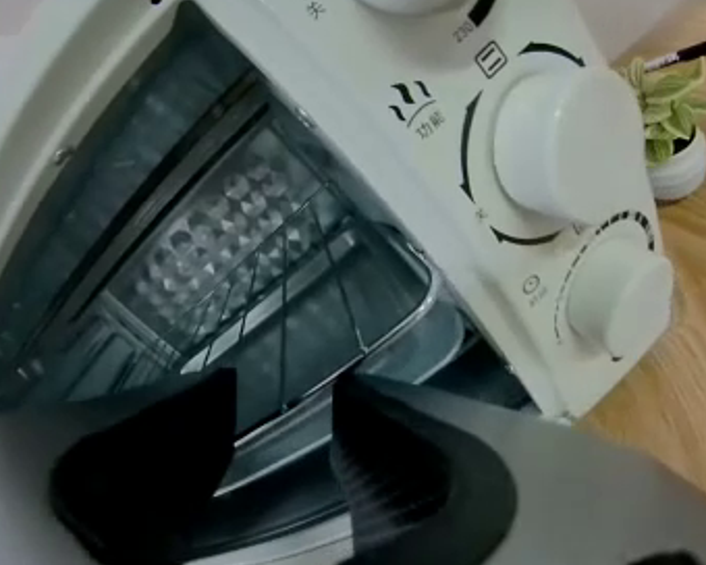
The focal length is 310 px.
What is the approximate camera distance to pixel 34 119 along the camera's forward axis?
4.5cm

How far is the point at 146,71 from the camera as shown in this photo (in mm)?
58

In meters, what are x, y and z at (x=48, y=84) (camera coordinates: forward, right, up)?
(0.042, -0.070, 0.044)

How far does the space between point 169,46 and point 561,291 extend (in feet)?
0.447

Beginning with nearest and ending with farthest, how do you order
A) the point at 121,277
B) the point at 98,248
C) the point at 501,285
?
the point at 501,285
the point at 98,248
the point at 121,277

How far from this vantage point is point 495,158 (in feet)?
0.232

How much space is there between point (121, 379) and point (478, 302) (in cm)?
35.4

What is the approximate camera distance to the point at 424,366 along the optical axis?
0.143 m

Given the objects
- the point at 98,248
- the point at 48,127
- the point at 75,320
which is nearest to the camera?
the point at 48,127

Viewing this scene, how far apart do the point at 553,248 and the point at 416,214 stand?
4.4cm

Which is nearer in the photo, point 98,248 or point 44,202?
point 44,202

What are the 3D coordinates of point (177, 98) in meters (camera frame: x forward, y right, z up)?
(0.082, -0.058, 0.061)

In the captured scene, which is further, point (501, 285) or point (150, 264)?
point (150, 264)

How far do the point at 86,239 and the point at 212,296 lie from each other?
235 millimetres

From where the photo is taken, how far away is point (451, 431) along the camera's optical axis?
6.8 centimetres

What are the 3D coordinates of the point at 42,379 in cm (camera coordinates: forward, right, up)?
(19.7, -26.8, -10.3)

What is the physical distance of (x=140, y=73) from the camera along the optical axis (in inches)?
2.24

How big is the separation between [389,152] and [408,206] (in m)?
0.016

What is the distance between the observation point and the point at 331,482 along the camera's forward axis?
0.623 ft

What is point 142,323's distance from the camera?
0.336 m

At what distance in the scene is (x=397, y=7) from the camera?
0.049 m

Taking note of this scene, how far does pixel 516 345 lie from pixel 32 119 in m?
0.162

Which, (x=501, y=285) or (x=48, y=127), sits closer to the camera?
(x=48, y=127)
